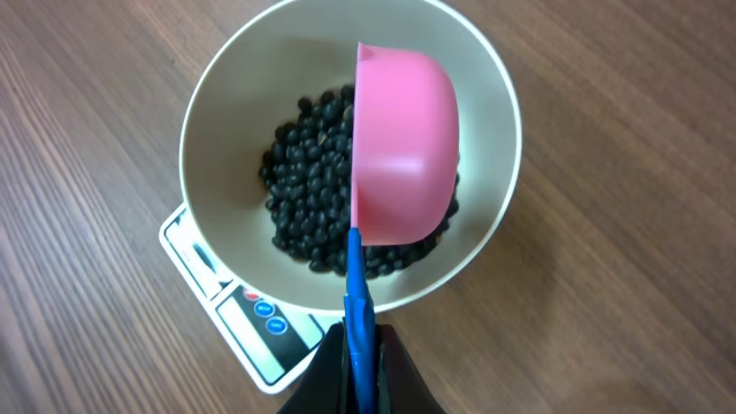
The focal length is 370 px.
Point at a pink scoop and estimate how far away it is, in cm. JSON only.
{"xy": [405, 130], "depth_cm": 12.2}
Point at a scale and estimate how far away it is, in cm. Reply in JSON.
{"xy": [271, 334], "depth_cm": 25.0}
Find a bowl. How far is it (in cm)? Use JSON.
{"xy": [284, 59], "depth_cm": 22.0}
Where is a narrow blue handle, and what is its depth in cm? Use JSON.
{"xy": [359, 303], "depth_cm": 8.0}
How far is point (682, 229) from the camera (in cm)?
23.8
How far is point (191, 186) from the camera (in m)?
0.191
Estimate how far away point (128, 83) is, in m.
0.333
